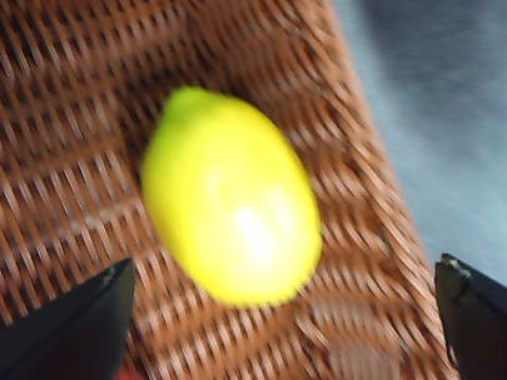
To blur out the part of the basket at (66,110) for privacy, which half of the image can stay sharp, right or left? right
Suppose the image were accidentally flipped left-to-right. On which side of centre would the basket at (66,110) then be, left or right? right
